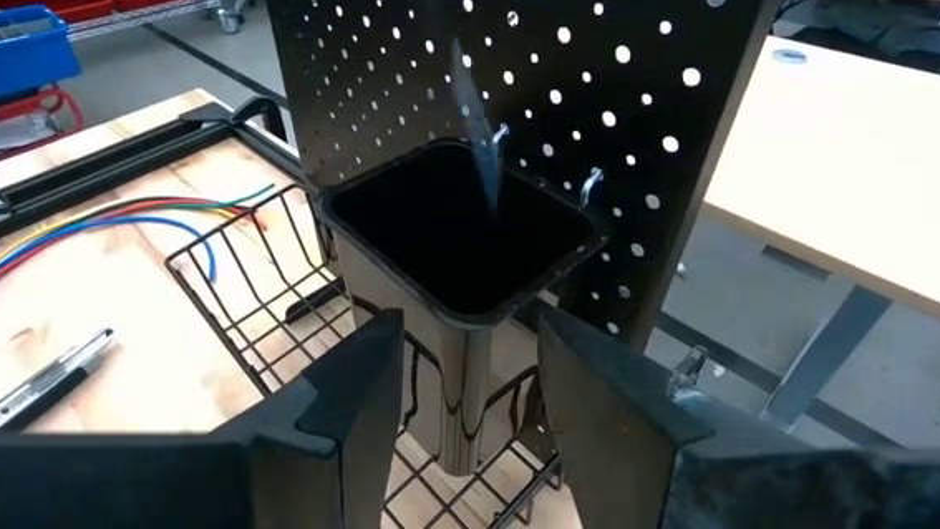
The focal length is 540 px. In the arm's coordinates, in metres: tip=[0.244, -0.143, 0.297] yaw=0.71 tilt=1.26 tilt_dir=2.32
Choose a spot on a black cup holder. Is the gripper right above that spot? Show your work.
Black cup holder: pixel (460, 239)
Spot straight below the gripper: below the picture
Offset right in the picture ≈ 0.000 m
Offset up in the picture ≈ 0.125 m
Picture right, in the arm's axes = (cos(yaw), sin(yaw)) = (cos(0.71), sin(0.71)) = (0.758, 0.652)
Picture up, in the arm's axes = (-sin(yaw), cos(yaw)) = (-0.652, 0.758)
Move = offset right * picture right + offset up * picture up = 0.000 * (0.758, 0.652) + 0.125 * (-0.652, 0.758) = (-0.082, 0.095) m
Goal = tip + move = (0.244, -0.143) + (-0.082, 0.095) = (0.162, -0.048) m
Distance to move = sqrt((-0.082)^2 + 0.095^2) = 0.125 m
Lined up (within 0.02 m)? 0.125 >= 0.02, so no
